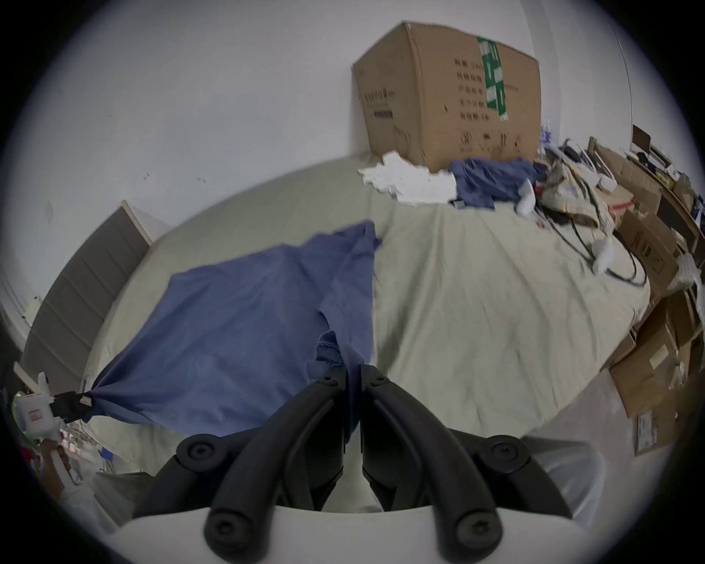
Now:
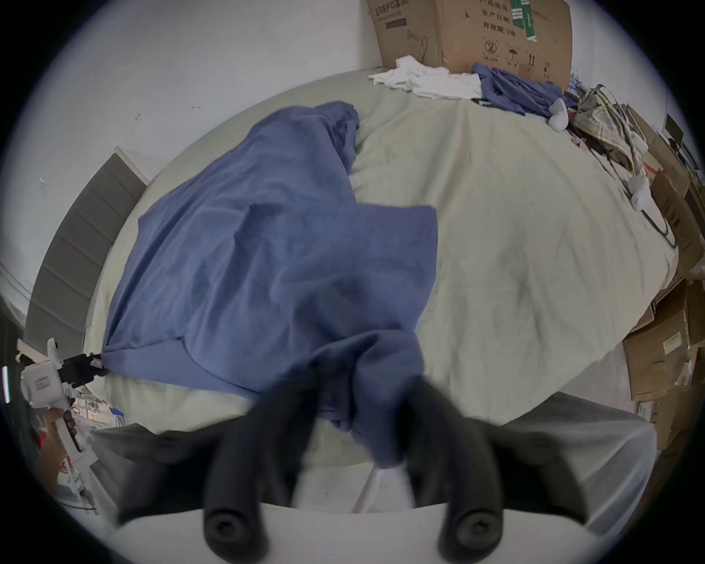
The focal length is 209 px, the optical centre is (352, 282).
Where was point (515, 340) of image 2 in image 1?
[461, 427]
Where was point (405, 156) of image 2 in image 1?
[390, 286]
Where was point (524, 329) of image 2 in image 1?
[469, 419]
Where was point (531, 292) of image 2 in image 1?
[475, 394]
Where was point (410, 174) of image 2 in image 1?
[393, 306]
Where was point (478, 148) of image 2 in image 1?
[448, 269]
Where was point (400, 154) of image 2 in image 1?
[385, 283]
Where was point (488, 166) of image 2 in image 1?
[454, 289]
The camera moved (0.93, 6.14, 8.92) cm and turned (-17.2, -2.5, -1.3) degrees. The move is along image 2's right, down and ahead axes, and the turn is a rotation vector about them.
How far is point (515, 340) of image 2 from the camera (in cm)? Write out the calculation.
In image 1: (461, 427)
Lens distortion: too large to triangulate
Estimated depth ≈ 11.2 cm
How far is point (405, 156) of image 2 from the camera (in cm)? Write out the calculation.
In image 1: (390, 286)
Lens distortion: too large to triangulate
Estimated depth ≈ 21.1 cm
